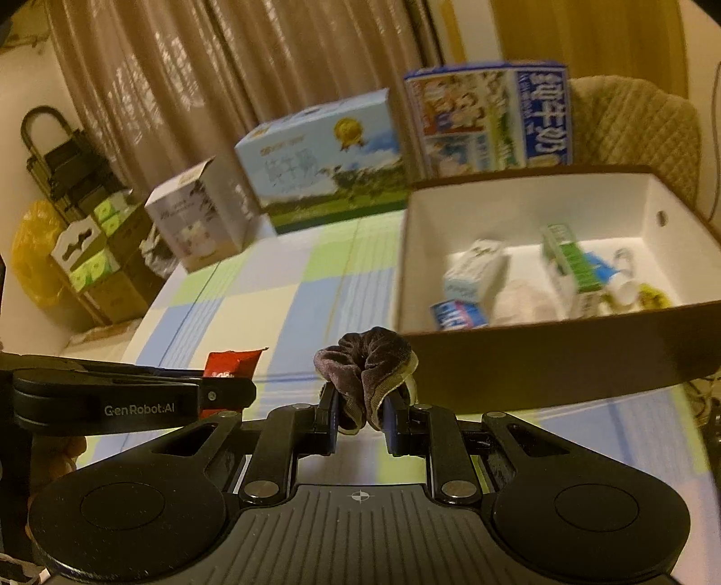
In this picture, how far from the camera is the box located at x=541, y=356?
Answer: 8.4 in
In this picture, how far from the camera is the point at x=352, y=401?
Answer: 5.0 in
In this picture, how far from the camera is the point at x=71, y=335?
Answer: 50.7 in
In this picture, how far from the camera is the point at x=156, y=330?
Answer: 21.2 in
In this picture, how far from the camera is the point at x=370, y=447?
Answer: 11.5 in
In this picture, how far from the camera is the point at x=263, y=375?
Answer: 15.6 in
